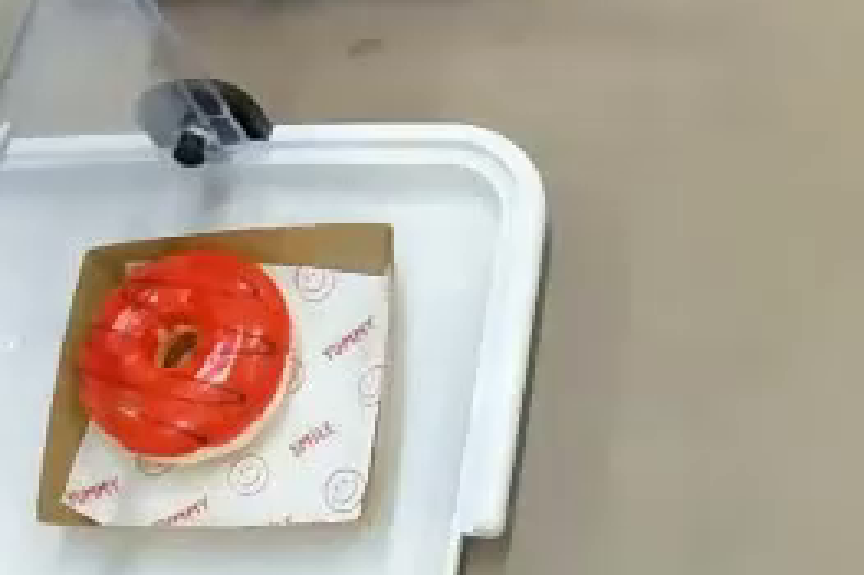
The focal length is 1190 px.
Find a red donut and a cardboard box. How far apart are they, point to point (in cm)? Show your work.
Red donut: pixel (182, 363), depth ≈ 48.4 cm
Cardboard box: pixel (343, 248), depth ≈ 48.8 cm
Gap in the image plane ≈ 8.2 cm
Depth gap = 48.8 - 48.4 = 0.4 cm
Straight-line distance = √(gap in the image plane² + depth gap²) = √(8.2² + 0.4²) = 8.2 cm
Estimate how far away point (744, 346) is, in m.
0.462
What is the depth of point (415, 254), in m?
0.497
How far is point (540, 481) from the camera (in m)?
0.463
